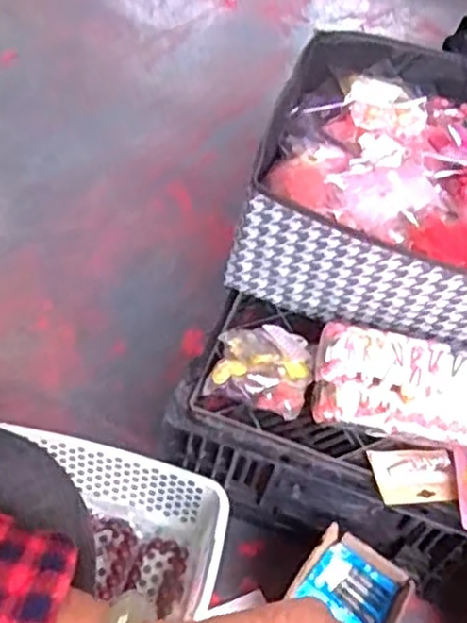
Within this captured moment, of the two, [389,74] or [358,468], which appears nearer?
[358,468]

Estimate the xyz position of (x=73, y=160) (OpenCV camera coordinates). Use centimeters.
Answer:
(-27.6, -26.0, 128.2)

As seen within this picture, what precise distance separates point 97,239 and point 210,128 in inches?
14.07

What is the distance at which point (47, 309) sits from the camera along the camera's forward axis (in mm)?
1040

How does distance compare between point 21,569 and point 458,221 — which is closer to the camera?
point 21,569

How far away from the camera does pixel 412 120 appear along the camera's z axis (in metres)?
0.80

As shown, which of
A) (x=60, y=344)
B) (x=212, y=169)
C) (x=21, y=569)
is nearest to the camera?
(x=21, y=569)

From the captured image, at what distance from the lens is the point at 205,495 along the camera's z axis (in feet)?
2.60

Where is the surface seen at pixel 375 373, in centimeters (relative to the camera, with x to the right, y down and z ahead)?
(13.7, 6.0, 70.3)

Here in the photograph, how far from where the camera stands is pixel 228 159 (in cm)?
130.6

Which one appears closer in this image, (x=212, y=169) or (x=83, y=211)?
(x=83, y=211)

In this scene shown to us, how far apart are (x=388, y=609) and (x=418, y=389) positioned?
223 mm

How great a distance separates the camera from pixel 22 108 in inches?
53.80

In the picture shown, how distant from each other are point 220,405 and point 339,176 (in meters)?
0.26

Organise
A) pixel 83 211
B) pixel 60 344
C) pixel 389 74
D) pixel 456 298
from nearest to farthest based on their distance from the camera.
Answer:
pixel 456 298 < pixel 389 74 < pixel 60 344 < pixel 83 211

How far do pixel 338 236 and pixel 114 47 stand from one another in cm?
94.3

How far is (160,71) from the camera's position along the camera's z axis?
1414 millimetres

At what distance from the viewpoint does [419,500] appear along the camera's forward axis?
0.70 m

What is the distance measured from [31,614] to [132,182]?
1.07 meters

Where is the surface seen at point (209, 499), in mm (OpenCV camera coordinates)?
(-25, 201, 793)

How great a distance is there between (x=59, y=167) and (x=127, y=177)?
113mm

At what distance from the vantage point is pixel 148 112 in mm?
1373

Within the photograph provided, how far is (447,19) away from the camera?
1.68 metres
